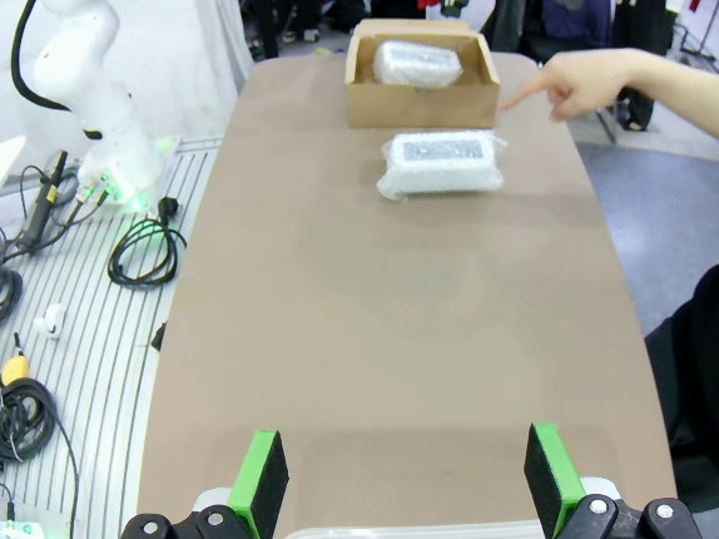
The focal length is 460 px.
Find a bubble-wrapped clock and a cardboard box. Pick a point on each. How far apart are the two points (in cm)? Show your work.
Bubble-wrapped clock: at (441, 162), depth ≈ 58.9 cm
Cardboard box: at (418, 102), depth ≈ 66.8 cm
Gap in the image plane ≈ 13.2 cm
Depth gap = 66.8 - 58.9 = 7.9 cm
Distance = √(gap in the image plane² + depth gap²) = √(13.2² + 7.9²) = 15.4 cm
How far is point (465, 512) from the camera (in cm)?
41.9
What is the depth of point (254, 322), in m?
0.529
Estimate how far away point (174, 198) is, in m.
0.786
